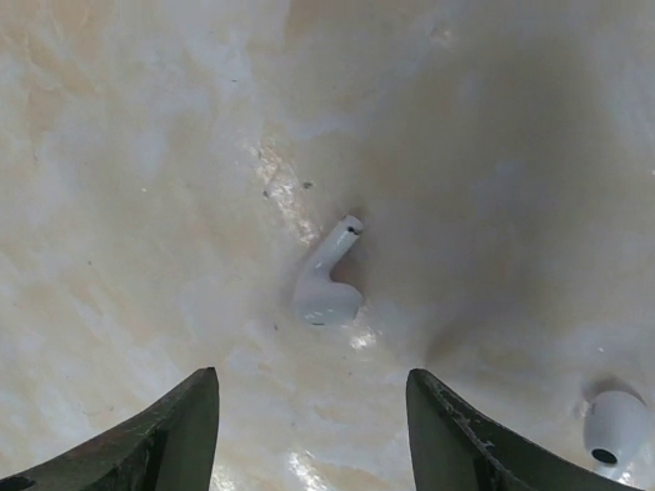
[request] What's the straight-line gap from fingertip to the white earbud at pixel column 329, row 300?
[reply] approx. 22mm
